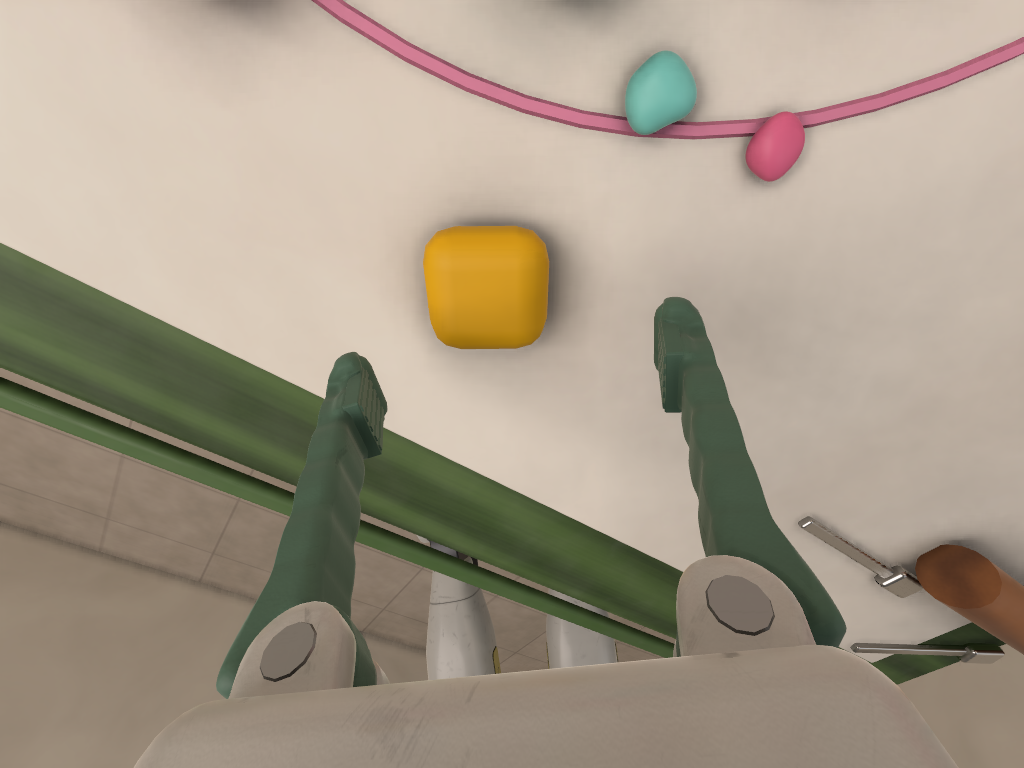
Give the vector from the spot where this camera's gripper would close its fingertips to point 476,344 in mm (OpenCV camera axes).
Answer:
(-19, -9, 34)

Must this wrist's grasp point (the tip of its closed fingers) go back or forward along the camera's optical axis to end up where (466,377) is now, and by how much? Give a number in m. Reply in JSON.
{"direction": "forward", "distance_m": 0.081}

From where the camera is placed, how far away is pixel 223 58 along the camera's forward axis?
17.1 cm

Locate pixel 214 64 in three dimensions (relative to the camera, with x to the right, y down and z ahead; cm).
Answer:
(-12.8, -13.8, 17.2)

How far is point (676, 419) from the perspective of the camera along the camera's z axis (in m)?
0.278

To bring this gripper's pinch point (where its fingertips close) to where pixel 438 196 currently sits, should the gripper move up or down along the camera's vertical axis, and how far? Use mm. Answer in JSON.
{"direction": "up", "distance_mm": 83}

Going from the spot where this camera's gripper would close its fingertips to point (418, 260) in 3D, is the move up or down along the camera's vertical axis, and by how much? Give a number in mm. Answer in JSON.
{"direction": "up", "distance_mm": 56}

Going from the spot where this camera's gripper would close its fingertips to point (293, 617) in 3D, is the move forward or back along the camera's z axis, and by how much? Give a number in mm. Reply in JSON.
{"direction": "back", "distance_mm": 102}

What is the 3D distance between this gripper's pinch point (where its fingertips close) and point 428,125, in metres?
0.115

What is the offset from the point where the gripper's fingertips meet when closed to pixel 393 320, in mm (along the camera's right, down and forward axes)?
(-70, -26, 60)

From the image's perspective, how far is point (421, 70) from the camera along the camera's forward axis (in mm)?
174

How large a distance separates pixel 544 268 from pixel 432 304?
0.193ft

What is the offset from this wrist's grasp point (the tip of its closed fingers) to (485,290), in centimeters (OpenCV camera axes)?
(-1.3, -3.4, 1.6)

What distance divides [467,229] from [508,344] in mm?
60

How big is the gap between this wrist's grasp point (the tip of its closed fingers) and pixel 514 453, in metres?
0.132

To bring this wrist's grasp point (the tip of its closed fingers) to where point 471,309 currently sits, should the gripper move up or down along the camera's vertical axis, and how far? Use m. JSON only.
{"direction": "up", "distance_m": 0.025}

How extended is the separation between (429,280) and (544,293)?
0.057 m

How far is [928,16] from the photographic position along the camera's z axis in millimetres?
166

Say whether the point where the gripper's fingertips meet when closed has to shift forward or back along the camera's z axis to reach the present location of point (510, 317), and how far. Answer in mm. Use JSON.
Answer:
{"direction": "forward", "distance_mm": 23}

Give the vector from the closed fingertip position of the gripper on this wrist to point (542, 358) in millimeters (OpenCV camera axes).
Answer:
(19, -5, 74)
